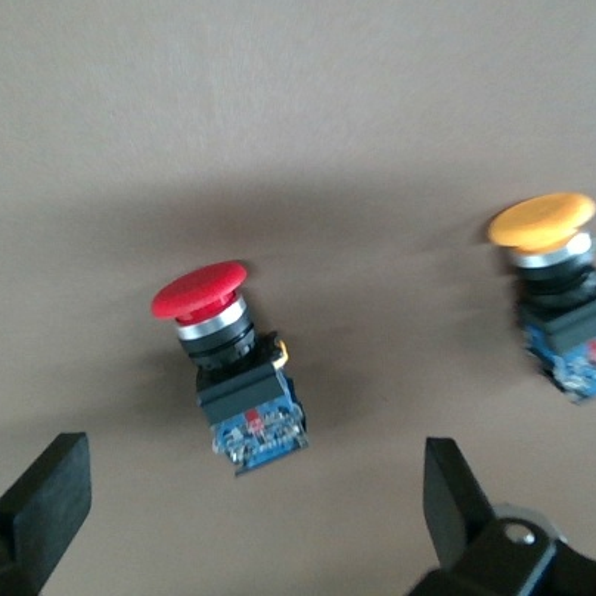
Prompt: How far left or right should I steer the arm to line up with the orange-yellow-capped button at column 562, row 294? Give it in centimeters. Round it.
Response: 12 to the right

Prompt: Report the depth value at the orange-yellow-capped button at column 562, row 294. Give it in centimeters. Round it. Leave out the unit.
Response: 22

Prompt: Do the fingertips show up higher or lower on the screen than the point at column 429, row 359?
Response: lower

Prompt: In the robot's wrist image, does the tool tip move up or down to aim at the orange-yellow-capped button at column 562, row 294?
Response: up

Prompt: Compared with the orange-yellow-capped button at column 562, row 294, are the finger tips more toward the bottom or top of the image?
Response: bottom

